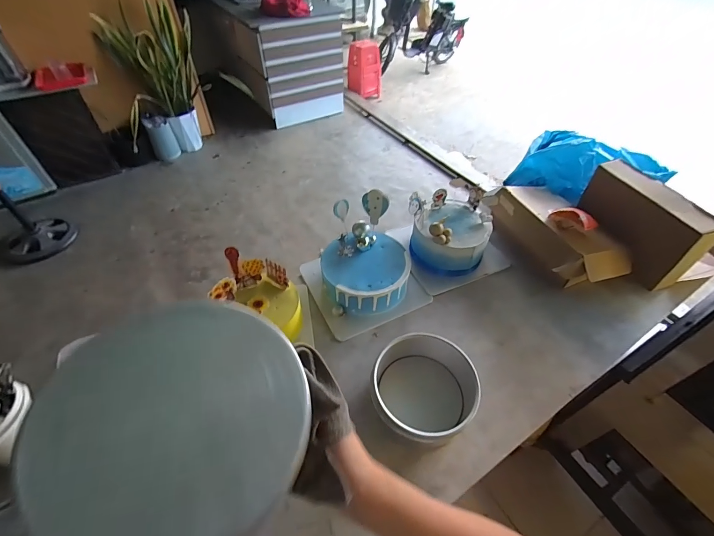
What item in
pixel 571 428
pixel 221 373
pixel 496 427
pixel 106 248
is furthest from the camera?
pixel 106 248

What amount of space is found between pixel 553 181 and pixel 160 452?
115.0cm

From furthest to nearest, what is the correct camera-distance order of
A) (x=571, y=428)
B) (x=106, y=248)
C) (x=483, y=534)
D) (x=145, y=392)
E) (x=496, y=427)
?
(x=106, y=248)
(x=571, y=428)
(x=496, y=427)
(x=483, y=534)
(x=145, y=392)

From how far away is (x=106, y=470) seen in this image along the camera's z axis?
20.9cm

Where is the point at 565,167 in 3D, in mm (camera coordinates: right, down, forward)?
(629, -305, 1021)

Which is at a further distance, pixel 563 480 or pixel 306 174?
pixel 306 174

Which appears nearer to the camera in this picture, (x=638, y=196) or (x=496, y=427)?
(x=496, y=427)

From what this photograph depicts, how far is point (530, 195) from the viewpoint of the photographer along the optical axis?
0.995 meters

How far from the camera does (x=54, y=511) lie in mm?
190

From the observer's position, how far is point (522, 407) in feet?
2.216

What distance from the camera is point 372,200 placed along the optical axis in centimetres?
85.1

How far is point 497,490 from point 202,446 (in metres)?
1.186

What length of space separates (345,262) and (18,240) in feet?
7.232

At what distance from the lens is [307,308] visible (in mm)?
835

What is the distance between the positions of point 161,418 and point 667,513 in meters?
1.478

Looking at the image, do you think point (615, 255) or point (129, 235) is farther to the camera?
point (129, 235)

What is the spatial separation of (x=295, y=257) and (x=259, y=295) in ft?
3.540

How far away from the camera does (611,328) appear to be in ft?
2.650

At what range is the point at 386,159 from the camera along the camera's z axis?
265.3 centimetres

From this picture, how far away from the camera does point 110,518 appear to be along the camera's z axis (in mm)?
198

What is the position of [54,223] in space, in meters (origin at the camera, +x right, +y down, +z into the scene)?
(-1.857, -0.273, 2.077)

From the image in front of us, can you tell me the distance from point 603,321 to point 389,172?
1.993 metres

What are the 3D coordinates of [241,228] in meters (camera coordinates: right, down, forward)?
(-0.737, -0.254, 2.156)
